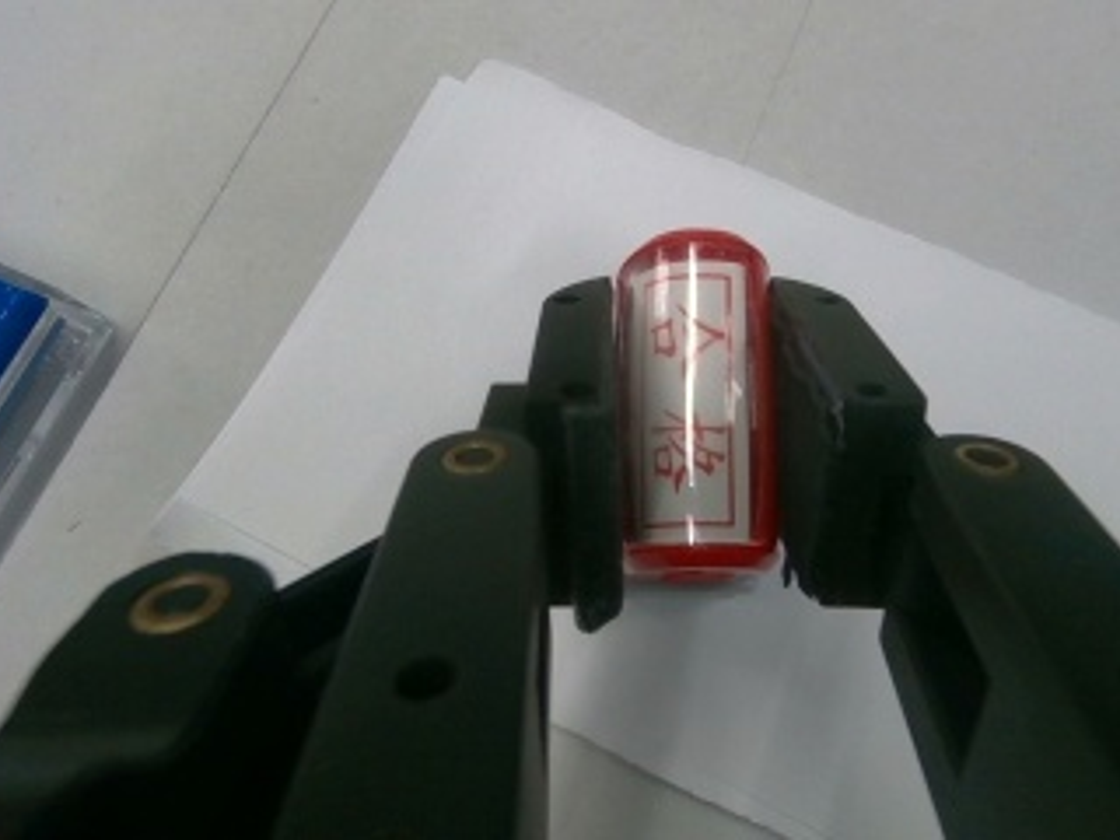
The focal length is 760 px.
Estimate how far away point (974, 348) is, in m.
0.14
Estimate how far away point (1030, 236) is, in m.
0.15
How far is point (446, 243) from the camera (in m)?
0.14
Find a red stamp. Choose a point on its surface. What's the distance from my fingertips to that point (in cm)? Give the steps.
Where the fingertips would meet: pixel (670, 387), depth ≈ 10.8 cm
Red stamp: pixel (694, 411), depth ≈ 10.0 cm
Ahead = object depth - fingertip depth = 10.0 - 10.8 = -0.8 cm
Right of the fingertips ≈ 0.3 cm
Down from the fingertips ≈ 0.3 cm
Straight-line distance = √(ahead² + right² + down²) = √((-0.8)² + 0.3² + 0.3²) = 0.9 cm
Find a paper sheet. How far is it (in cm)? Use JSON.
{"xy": [946, 351], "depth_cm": 13.9}
